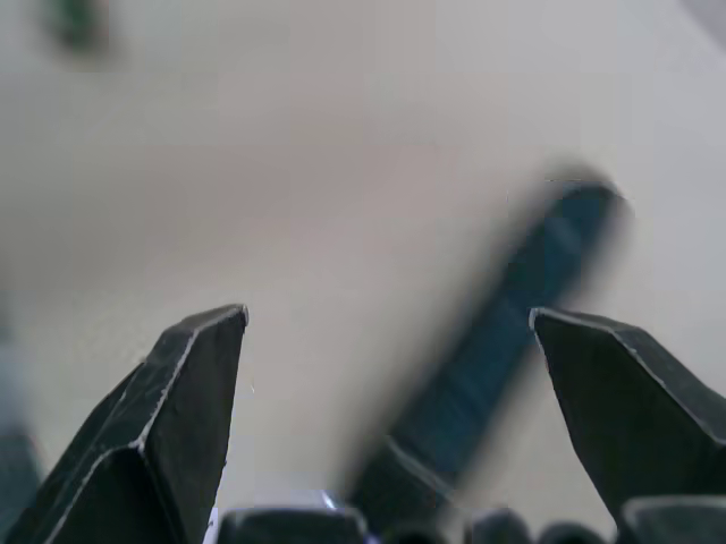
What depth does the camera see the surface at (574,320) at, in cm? About 8.7 centimeters
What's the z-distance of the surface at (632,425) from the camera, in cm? About 7.0 centimeters
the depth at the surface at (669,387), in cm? About 6.4 centimeters
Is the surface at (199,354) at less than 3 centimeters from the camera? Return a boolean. False
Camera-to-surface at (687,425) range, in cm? About 6.0 centimeters
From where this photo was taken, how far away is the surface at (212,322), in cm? About 8.3 centimeters
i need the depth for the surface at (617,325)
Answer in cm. About 7.7 centimeters
